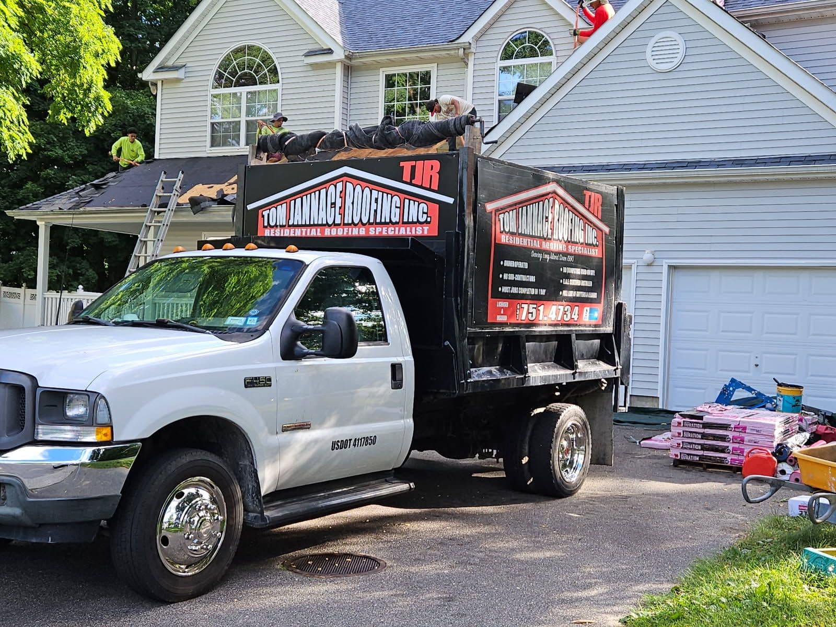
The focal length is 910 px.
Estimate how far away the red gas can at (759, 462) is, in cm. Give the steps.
Edges: (742, 462), (777, 462)
Actual size ≈ 29.3 cm
Size in pixels = 777 - 742 = 35 px
Distance = focal length * actual size / size in pixels = 910 * 29.3 / 35 = 761.8 cm
